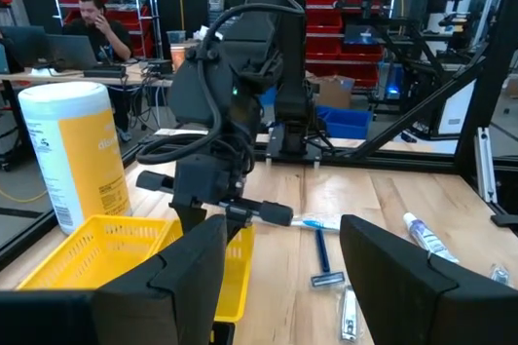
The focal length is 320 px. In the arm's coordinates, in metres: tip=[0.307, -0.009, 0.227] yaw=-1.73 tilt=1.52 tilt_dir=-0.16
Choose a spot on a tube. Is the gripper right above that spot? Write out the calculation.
Tube: pixel (425, 237)
Where the gripper would land: below the image
Offset right in the image ≈ 0.237 m
Offset up in the image ≈ 0.289 m
Image right, in the arm's axes = (cos(yaw), sin(yaw)) = (cos(-1.73), sin(-1.73)) = (-0.159, -0.987)
Image up, in the arm's axes = (-sin(yaw), cos(yaw)) = (0.987, -0.159)
Move = offset right × image right + offset up × image up = 0.237 × (-0.159, -0.987) + 0.289 × (0.987, -0.159) = (0.248, -0.280) m
Goal = tip + move = (0.307, -0.009) + (0.248, -0.280) = (0.555, -0.289) m
Distance to move = √(0.248² + (-0.280)²) = 0.374 m
Lined up (within 0.02 m)? 0.374 ≥ 0.02, so no
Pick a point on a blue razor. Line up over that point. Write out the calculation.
Blue razor: pixel (325, 260)
Where the gripper would land: below the image
Offset right in the image ≈ 0.088 m
Offset up in the image ≈ 0.254 m
Image right, in the arm's axes = (cos(yaw), sin(yaw)) = (cos(-1.73), sin(-1.73)) = (-0.159, -0.987)
Image up, in the arm's axes = (-sin(yaw), cos(yaw)) = (0.987, -0.159)
Move = offset right × image right + offset up × image up = 0.088 × (-0.159, -0.987) + 0.254 × (0.987, -0.159) = (0.237, -0.127) m
Goal = tip + move = (0.307, -0.009) + (0.237, -0.127) = (0.544, -0.136) m
Distance to move = √(0.237² + (-0.127)²) = 0.269 m
Already lined up (within 0.02 m)? 0.269 ≥ 0.02, so no
